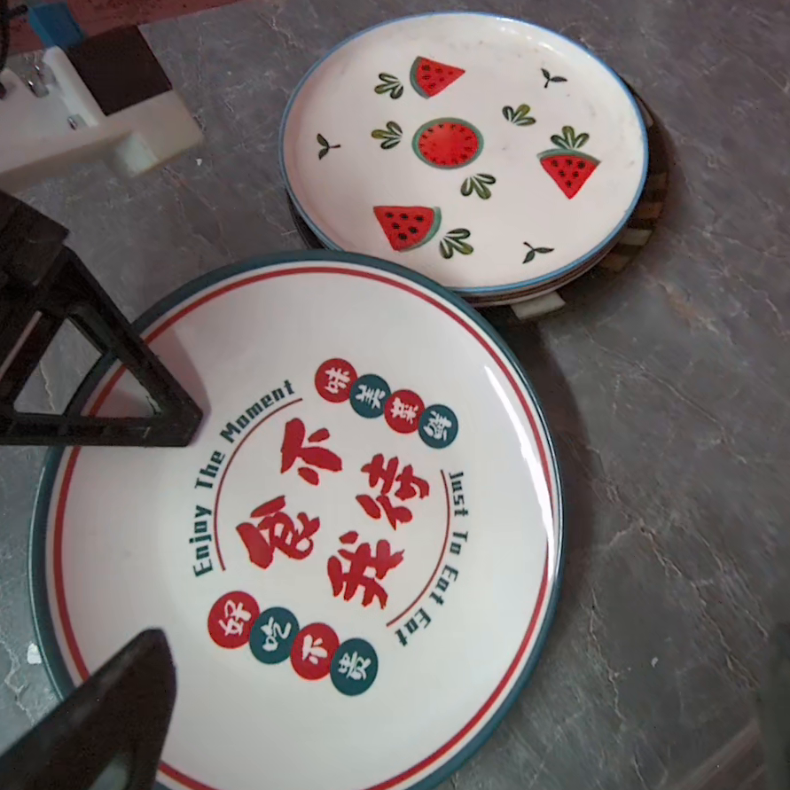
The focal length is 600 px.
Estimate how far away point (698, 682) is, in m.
0.24
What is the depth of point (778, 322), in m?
0.33
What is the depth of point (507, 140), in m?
0.35
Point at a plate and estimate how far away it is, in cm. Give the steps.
Pixel: (461, 128)
Edge pixels: (298, 86), (633, 209)
Size in pixels = √((633 - 298)² + (209 - 86)²) = 357 px
Real size ≈ 20.6 cm
Distance = focal length · real size / size in pixels = 600 · 20.6 / 357 = 34.6 cm
